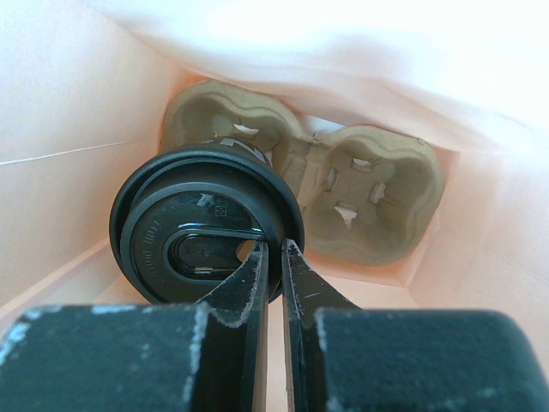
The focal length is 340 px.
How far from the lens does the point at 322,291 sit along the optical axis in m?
0.088

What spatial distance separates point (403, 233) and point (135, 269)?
203 mm

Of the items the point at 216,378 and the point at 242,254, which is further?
the point at 242,254

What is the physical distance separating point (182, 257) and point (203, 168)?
41 millimetres

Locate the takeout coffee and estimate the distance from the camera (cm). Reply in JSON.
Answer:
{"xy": [193, 233], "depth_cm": 13.8}

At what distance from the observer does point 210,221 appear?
0.138m

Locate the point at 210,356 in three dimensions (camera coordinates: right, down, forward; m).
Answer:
(-0.007, 0.015, 0.034)

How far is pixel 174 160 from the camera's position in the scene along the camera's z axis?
139 millimetres

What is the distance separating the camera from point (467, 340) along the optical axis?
32 millimetres

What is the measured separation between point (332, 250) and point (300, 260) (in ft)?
0.609

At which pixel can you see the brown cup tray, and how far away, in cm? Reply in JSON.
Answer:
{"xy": [377, 190], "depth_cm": 29.6}

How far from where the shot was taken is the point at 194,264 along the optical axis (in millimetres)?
149

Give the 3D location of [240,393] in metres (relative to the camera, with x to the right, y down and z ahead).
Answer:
(-0.006, 0.031, 0.056)

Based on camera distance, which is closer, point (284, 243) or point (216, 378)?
point (216, 378)

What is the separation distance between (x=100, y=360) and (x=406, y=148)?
9.66 inches

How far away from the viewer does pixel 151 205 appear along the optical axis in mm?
135

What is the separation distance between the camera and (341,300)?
8.3 cm

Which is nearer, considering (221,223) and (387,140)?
(221,223)

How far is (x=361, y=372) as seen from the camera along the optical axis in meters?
0.031
